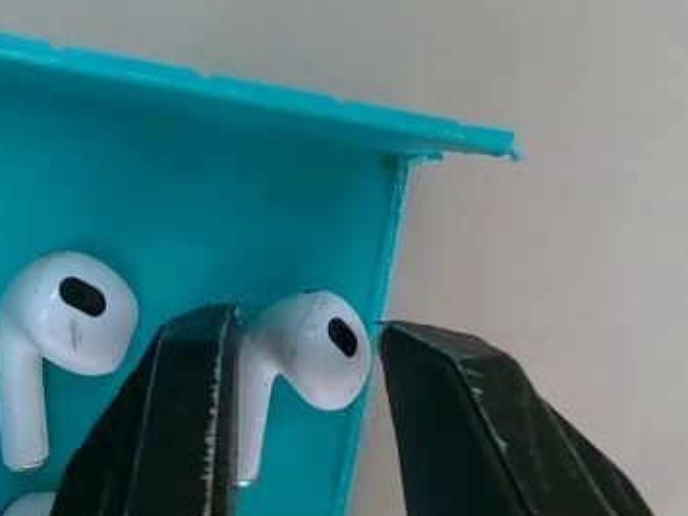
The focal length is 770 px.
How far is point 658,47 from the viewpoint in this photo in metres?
0.127

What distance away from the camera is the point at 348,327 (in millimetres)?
101

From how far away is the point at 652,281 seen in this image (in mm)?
133

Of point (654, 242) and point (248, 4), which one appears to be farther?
point (654, 242)

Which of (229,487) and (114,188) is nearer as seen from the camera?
(229,487)

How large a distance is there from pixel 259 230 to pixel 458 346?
0.130ft

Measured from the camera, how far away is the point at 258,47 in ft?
0.351

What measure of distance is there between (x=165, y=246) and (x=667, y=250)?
0.272ft

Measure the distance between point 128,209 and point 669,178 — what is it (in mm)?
87

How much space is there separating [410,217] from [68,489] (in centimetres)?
6.8

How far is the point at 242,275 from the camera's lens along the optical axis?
0.371ft

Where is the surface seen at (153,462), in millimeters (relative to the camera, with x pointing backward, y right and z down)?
(-63, -16, 17)

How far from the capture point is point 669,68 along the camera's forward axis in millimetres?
129

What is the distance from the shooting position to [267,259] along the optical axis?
4.46 inches

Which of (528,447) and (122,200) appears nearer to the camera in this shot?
(528,447)

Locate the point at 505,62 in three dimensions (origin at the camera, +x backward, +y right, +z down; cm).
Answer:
(-11.8, 2.4, -2.9)

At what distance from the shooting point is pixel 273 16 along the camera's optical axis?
0.107m

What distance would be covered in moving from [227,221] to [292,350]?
0.023 meters

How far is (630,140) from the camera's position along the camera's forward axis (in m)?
0.128

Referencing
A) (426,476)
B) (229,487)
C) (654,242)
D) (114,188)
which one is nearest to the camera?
(229,487)

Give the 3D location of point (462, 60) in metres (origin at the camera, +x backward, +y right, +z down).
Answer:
(-0.116, 0.017, -0.029)

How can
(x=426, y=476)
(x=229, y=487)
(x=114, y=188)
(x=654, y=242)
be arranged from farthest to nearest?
(x=654, y=242)
(x=114, y=188)
(x=426, y=476)
(x=229, y=487)
